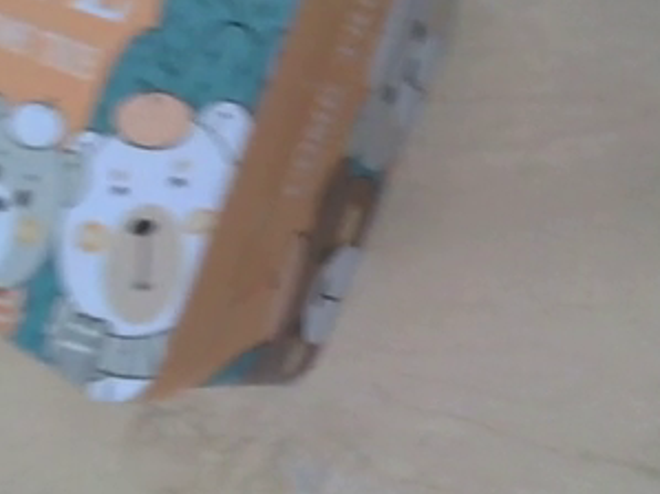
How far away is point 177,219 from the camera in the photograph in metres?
0.18

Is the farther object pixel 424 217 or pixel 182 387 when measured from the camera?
pixel 424 217

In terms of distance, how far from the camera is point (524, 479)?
0.708 ft

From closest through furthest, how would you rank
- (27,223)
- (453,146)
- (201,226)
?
(201,226)
(27,223)
(453,146)

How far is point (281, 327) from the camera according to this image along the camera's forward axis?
0.22 m

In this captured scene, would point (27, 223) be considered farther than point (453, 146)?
No

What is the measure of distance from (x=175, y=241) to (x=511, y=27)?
109 mm

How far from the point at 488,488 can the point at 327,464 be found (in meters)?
0.05

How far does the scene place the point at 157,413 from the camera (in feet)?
0.89

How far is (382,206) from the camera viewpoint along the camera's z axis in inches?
9.54

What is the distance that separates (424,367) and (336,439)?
1.31 inches

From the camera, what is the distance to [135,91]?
0.19m

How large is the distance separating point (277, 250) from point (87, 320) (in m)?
0.05

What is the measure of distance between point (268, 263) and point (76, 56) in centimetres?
6.7

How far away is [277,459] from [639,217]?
0.390 feet

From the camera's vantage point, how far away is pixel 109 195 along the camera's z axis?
7.61 inches

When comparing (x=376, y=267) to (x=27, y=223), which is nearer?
(x=27, y=223)

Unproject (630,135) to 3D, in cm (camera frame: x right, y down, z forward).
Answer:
(7.2, -2.7, 21.3)

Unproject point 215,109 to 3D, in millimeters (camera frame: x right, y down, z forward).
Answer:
(-24, -29, 182)

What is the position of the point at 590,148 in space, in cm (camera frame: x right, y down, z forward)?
(6.4, -2.4, 21.7)

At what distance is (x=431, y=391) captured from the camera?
9.03 inches

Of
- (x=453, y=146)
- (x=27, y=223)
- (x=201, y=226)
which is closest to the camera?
(x=201, y=226)

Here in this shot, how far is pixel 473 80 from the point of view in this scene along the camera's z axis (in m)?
0.23
